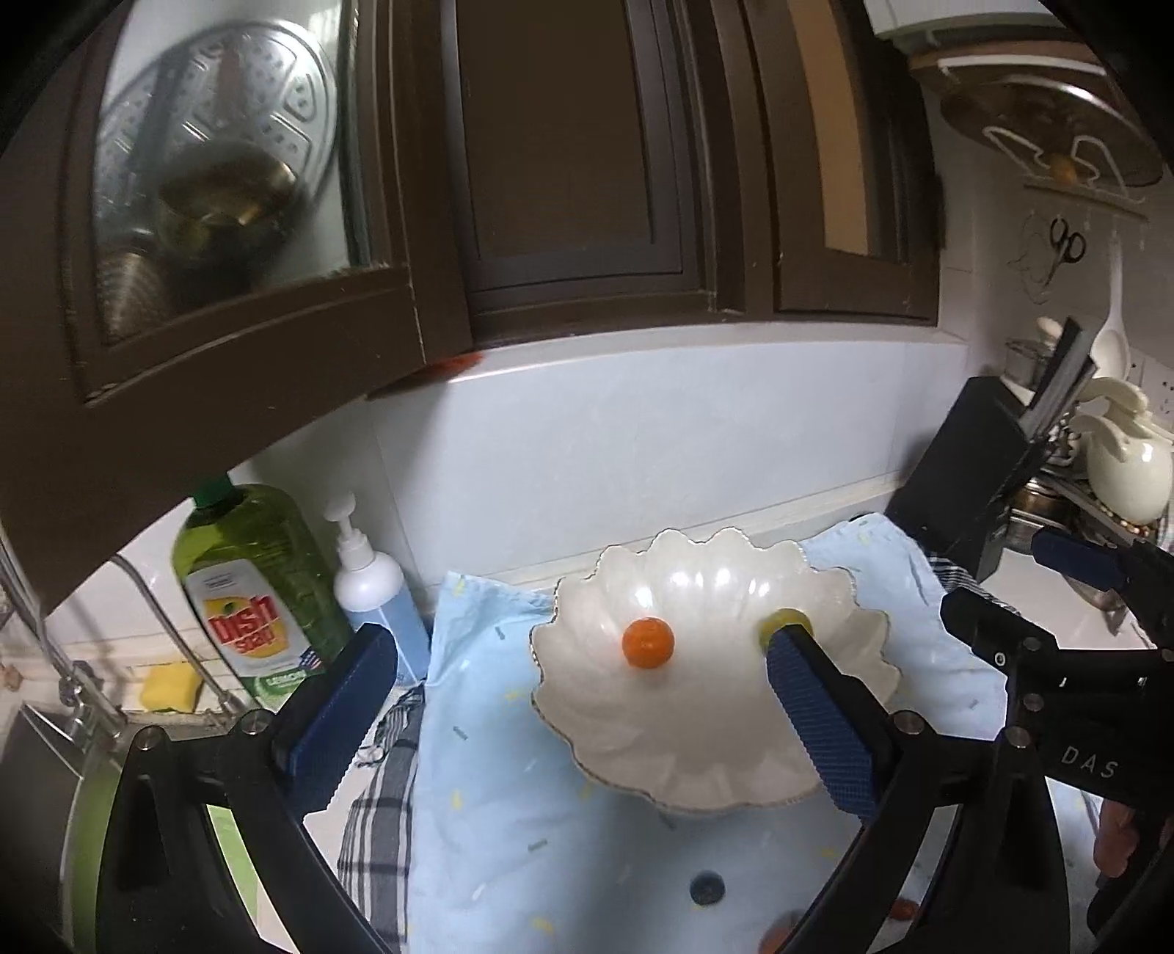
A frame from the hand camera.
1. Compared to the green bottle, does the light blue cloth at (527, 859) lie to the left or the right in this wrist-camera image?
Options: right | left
right
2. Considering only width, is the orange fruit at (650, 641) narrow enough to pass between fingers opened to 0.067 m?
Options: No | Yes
Yes
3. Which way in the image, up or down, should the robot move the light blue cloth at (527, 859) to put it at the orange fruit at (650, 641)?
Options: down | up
up
